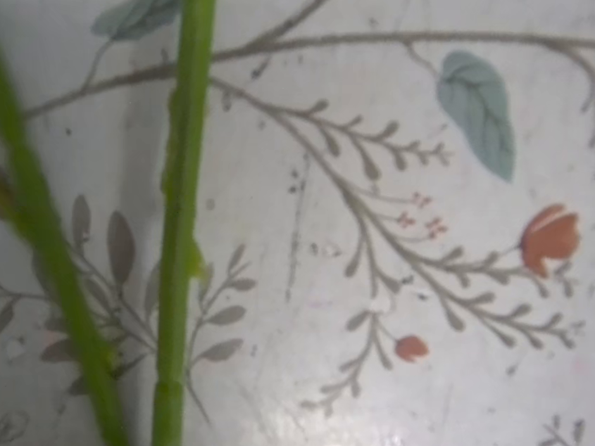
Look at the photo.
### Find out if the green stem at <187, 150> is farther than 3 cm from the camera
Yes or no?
yes

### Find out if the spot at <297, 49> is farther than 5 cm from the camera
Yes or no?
yes

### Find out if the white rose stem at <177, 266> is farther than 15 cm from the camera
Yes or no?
no

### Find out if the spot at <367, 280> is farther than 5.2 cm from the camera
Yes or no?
yes

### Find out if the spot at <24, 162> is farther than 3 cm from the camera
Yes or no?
yes

